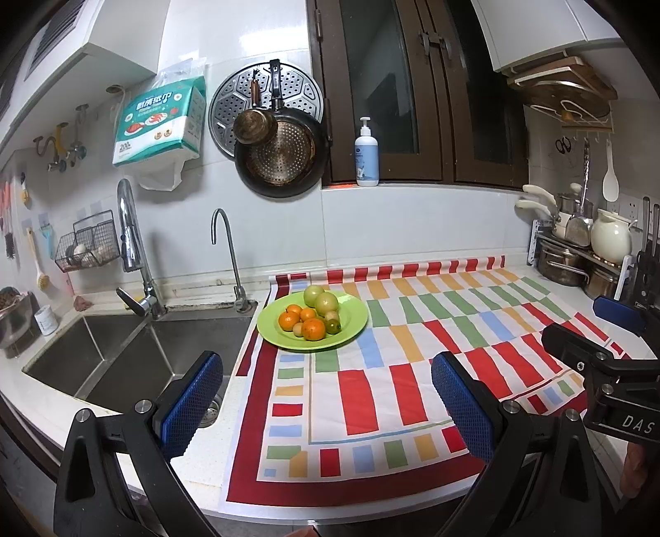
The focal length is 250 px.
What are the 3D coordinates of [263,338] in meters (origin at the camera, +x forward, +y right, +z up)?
(0.466, -0.121, -0.109)

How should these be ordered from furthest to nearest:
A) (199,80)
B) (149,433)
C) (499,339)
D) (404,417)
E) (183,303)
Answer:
(183,303) → (199,80) → (499,339) → (404,417) → (149,433)

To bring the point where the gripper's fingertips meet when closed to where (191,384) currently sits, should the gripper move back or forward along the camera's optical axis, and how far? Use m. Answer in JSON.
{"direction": "back", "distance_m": 0.052}

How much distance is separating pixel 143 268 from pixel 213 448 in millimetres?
522

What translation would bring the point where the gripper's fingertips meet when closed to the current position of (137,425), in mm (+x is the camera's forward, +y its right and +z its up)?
(-78, -59, -10)

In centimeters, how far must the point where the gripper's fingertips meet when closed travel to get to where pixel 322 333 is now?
30.3

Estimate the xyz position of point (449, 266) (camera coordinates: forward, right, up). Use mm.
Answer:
(676, 357, 41)

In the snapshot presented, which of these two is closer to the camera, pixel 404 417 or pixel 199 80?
pixel 404 417

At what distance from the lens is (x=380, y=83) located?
0.558 meters

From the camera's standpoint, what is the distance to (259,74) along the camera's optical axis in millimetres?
464

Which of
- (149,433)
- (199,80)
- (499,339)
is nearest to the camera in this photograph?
(149,433)

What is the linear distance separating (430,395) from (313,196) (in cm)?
51.2

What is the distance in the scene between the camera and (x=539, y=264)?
63.8 cm

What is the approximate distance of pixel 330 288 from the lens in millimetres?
658

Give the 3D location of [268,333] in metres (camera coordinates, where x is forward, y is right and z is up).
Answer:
(0.457, -0.109, -0.097)

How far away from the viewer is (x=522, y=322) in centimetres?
41.8

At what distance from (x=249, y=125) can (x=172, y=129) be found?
0.184m

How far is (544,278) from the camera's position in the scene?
1.957ft

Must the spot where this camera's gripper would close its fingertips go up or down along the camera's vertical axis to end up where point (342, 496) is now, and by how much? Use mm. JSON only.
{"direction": "down", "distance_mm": 184}

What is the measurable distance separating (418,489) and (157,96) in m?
0.864

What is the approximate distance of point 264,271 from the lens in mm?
675

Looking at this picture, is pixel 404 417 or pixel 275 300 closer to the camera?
pixel 404 417

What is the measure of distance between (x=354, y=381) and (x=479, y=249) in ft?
1.989

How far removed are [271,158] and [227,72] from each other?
302mm

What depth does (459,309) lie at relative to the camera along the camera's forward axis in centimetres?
50.1

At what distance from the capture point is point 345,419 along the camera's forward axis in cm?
28.7

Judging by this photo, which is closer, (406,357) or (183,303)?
(406,357)
